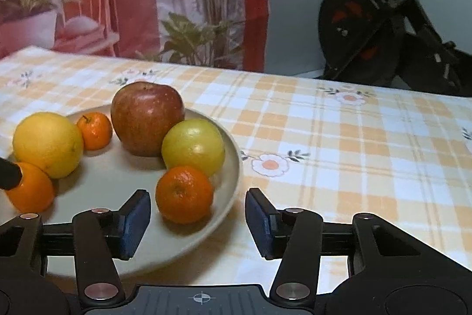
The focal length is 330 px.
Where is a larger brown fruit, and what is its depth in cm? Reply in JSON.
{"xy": [146, 110], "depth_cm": 24.8}
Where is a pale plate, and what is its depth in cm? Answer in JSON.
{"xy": [107, 175], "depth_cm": 25.9}
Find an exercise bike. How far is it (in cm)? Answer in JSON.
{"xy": [366, 43], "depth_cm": 113.2}
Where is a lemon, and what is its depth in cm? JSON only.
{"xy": [46, 140], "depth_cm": 22.8}
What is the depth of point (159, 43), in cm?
85.2
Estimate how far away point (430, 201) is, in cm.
20.5
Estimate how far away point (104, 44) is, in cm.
76.8
